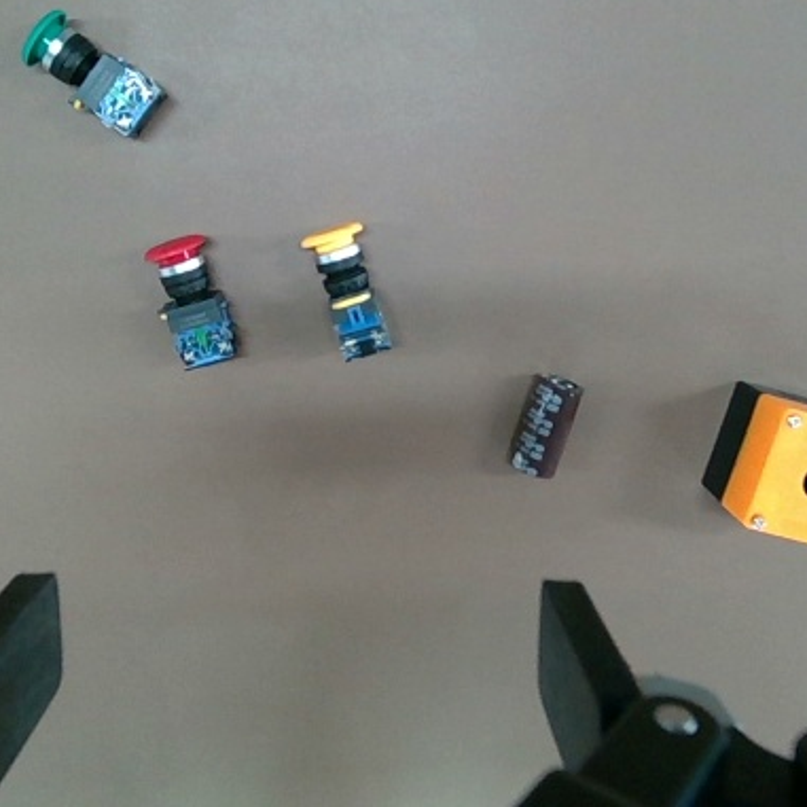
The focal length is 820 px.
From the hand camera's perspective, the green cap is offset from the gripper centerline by 17.9 centimeters up.
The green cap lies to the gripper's left.
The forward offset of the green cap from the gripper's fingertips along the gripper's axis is 32.3 centimeters.
